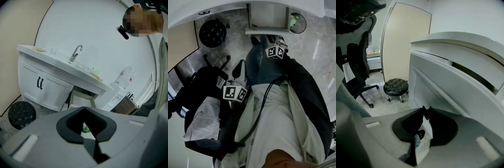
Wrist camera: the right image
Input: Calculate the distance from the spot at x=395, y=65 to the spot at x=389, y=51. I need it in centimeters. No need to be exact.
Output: Around 28 centimeters, point to point.
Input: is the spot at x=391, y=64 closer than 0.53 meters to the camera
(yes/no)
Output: No
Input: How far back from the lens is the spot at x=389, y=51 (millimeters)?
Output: Estimated at 712 millimeters.
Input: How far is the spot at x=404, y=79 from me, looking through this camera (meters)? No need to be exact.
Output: I'd estimate 1.07 meters.
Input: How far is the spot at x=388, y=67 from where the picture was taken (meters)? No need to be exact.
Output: Depth: 0.83 meters.
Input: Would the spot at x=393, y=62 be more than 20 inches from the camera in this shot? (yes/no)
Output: Yes
